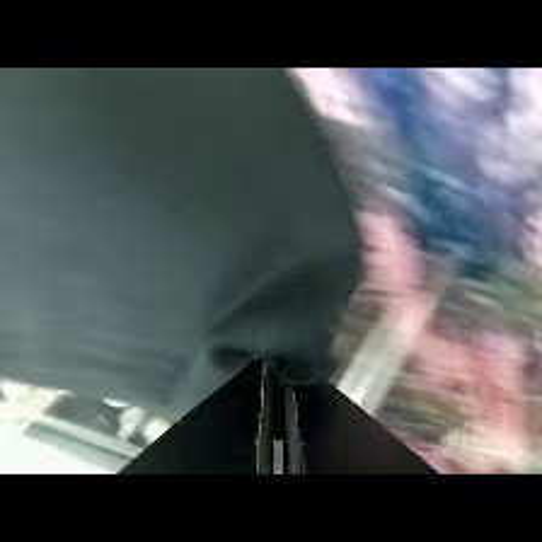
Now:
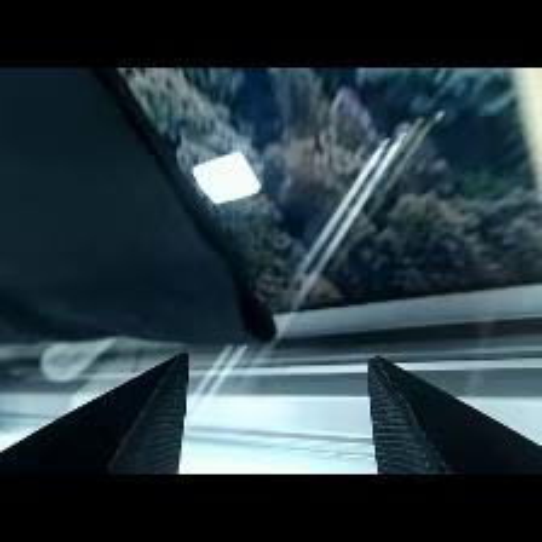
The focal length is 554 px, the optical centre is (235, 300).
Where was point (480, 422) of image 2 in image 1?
on the gripper
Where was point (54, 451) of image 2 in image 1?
on the gripper
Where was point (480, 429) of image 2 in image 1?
on the gripper
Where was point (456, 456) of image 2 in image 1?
on the gripper
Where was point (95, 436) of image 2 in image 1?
on the gripper
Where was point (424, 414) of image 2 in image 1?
on the gripper
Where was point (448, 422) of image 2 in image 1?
on the gripper
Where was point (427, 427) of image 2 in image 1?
on the gripper
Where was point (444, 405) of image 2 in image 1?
on the gripper
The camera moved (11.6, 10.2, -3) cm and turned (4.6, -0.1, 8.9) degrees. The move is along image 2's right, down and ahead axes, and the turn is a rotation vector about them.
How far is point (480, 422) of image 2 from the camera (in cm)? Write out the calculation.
In image 1: it moves with the camera, so can't triangulate
Depth ≈ 12.4 cm
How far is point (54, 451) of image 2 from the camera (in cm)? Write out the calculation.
In image 1: it moves with the camera, so can't triangulate
Depth ≈ 10.9 cm
